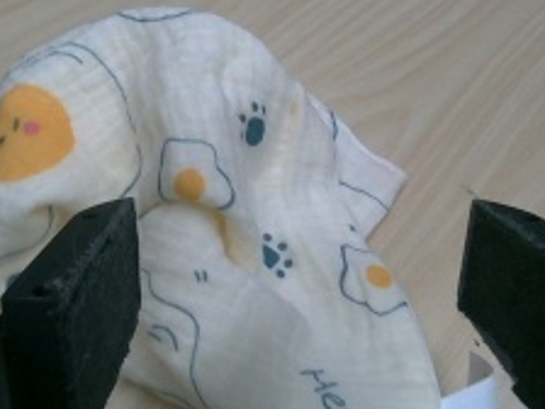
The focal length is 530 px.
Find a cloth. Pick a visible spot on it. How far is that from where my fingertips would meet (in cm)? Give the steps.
Where the fingertips would meet: at (303, 232), depth ≈ 11.2 cm
Cloth: at (227, 239), depth ≈ 15.6 cm
Ahead = object depth - fingertip depth = 15.6 - 11.2 = 4.4 cm
Right of the fingertips ≈ -1.8 cm
Down from the fingertips ≈ 0.5 cm
Straight-line distance = √(ahead² + right² + down²) = √(4.4² + (-1.8)² + 0.5²) = 4.8 cm
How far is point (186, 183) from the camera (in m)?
0.152
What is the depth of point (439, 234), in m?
0.219
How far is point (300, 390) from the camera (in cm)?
14.2
